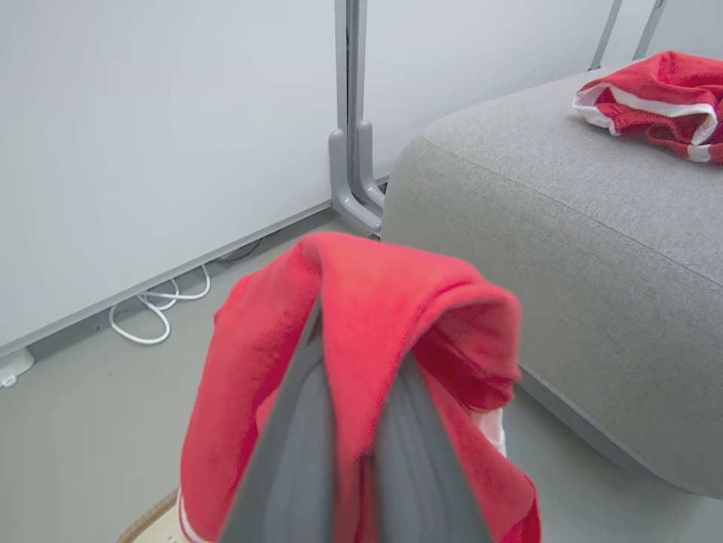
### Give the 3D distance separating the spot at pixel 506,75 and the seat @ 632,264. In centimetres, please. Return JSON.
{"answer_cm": 90.1}

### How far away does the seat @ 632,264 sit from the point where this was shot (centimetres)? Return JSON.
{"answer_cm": 34.4}

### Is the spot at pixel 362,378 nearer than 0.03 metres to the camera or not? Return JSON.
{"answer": false}

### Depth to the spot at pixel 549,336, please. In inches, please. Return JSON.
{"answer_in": 17.0}

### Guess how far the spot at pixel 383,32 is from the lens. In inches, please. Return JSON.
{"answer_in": 28.1}

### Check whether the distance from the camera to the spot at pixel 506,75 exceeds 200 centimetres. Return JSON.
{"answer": false}

